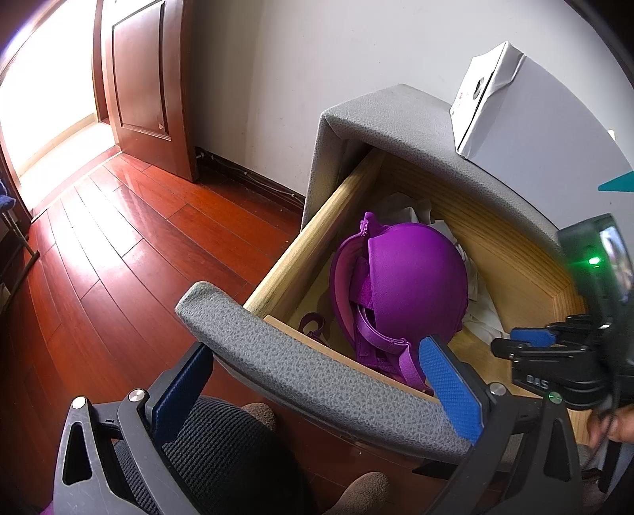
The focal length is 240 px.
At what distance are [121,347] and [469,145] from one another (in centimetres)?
91.3

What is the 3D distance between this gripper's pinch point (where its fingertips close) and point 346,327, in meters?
0.058

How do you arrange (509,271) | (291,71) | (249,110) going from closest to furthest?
(509,271) → (291,71) → (249,110)

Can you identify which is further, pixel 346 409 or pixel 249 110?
pixel 249 110

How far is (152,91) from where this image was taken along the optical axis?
67.1 cm

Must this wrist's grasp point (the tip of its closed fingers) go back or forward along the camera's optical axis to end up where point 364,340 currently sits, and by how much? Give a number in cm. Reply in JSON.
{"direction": "forward", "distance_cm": 5.2}

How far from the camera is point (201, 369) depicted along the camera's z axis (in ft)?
0.300

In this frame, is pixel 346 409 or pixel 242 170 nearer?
pixel 346 409

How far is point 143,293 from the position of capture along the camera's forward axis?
0.667m

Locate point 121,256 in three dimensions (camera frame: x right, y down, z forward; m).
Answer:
(-0.737, -0.048, 0.714)

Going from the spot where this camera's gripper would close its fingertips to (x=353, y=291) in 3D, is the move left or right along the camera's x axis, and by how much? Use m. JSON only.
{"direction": "right", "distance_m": 0.029}

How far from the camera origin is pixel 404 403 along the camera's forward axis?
0.089m

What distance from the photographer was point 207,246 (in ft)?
2.613

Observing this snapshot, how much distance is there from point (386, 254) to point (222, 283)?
0.664 metres

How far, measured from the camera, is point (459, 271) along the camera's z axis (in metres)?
0.179

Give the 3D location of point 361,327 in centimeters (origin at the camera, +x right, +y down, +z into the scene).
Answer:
(3.4, 4.3, 17.6)

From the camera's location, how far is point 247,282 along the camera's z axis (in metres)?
0.750

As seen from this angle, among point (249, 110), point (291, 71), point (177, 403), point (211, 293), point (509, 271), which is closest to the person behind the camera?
point (177, 403)

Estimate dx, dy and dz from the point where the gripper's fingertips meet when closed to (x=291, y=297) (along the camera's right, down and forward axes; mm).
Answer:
(-17, -14, 49)

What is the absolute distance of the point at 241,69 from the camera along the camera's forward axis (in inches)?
23.49

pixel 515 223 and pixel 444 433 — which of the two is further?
pixel 515 223

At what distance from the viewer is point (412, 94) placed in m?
0.301

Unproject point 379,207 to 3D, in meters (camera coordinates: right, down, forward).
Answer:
(0.080, -0.076, 0.290)

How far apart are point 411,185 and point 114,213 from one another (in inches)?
46.20

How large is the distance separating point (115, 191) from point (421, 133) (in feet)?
4.408

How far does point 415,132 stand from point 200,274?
74.1cm

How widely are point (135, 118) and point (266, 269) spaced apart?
110.8cm
